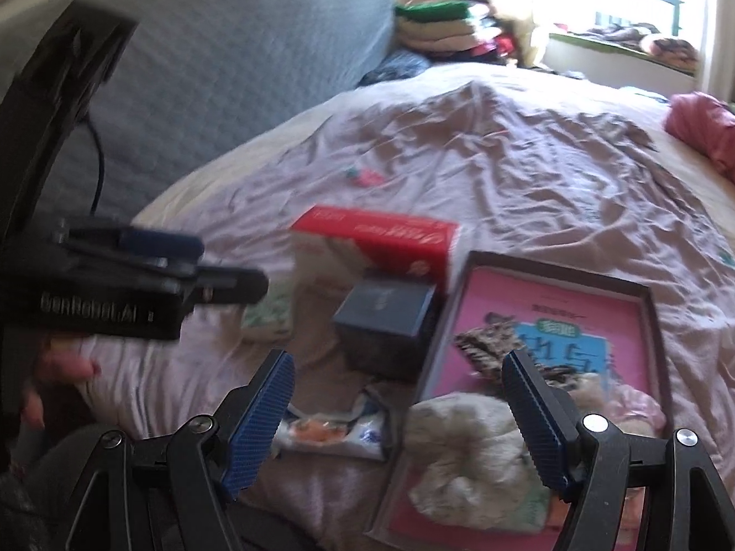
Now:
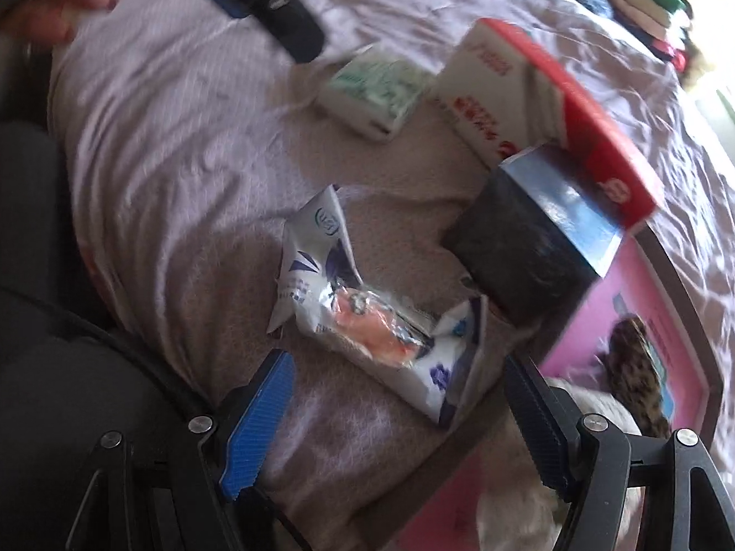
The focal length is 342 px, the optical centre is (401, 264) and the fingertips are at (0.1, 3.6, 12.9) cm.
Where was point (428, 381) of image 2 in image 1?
[361, 442]
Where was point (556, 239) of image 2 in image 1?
[380, 335]
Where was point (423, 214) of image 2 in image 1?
[331, 360]
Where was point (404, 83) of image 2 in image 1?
[280, 296]
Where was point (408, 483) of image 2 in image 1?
[384, 496]
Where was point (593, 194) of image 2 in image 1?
[409, 280]
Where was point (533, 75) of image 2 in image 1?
[332, 243]
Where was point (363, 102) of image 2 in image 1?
[263, 325]
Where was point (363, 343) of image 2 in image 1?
[316, 440]
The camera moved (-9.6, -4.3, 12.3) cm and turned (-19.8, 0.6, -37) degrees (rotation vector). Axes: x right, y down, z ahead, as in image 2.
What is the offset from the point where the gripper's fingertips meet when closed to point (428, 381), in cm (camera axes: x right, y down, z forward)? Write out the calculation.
Same point in image 1: (361, 442)
Lens distortion: too large to triangulate
Depth ≈ 14.3 cm
Right of the camera ≈ 1.2 cm
Down from the camera ≈ 5.1 cm
From the fingertips = (right, down, depth) − fingertips = (1.2, 5.1, 14.3) − (0.1, 3.6, 12.9) = (1.1, 1.5, 1.4) cm
Would closing now pinch that exact spot? maybe
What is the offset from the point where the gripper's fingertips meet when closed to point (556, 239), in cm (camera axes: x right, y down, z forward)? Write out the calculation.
Same point in image 1: (380, 335)
Lens distortion: too large to triangulate
Depth ≈ 15.3 cm
Right of the camera ≈ 7.5 cm
Down from the camera ≈ -1.2 cm
From the fingertips = (right, down, depth) − fingertips = (7.5, -1.2, 15.3) − (0.1, 3.6, 12.9) = (7.4, -4.8, 2.4) cm
Would closing now pinch that exact spot? no
